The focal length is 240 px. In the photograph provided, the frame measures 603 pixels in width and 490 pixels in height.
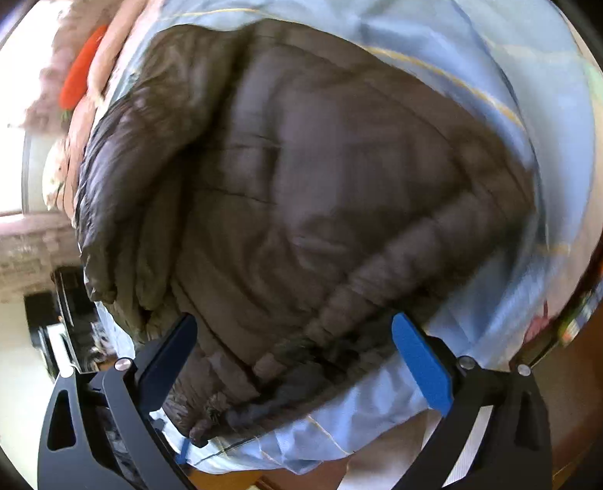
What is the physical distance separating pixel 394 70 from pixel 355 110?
0.170 ft

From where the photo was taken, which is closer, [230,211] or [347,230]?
[347,230]

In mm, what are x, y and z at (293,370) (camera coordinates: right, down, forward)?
(-6, 103, 175)

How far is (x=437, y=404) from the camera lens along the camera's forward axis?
0.057 m

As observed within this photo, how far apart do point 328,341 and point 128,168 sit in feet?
0.762

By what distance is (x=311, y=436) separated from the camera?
176 millimetres

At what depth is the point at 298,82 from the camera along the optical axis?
140mm

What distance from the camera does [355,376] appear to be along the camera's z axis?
0.155 metres

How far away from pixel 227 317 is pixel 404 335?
0.166m

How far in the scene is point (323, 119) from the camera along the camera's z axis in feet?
0.446

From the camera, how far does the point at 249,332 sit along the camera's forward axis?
20.0cm

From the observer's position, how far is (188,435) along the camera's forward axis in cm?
22.0

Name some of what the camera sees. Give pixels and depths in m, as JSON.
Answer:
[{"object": "jacket", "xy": [318, 169], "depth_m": 0.144}]

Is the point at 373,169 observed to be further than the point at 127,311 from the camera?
No

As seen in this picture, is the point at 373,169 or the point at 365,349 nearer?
the point at 373,169

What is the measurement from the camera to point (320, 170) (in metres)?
0.143

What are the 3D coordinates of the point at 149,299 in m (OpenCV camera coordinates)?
(-0.196, 0.071, 0.254)

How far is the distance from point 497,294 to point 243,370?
21.8cm
